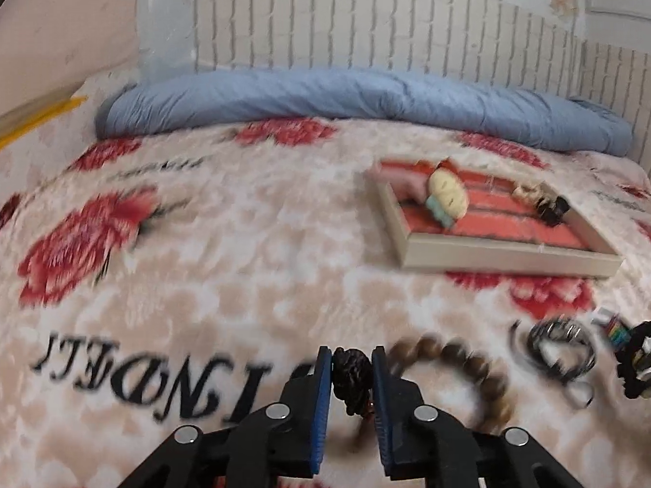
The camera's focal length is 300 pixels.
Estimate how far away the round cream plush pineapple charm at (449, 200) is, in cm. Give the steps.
Actual span ≈ 5.9 cm
Endpoints: (428, 179), (464, 215)
Span in the image = √((464 - 428)² + (215 - 179)²) = 51 px
Distance from the camera = focal length × actual span / span in the image = 300 × 5.9 / 51 = 34.7 cm
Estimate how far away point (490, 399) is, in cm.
17.4
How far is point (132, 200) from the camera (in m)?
0.355
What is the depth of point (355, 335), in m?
0.218
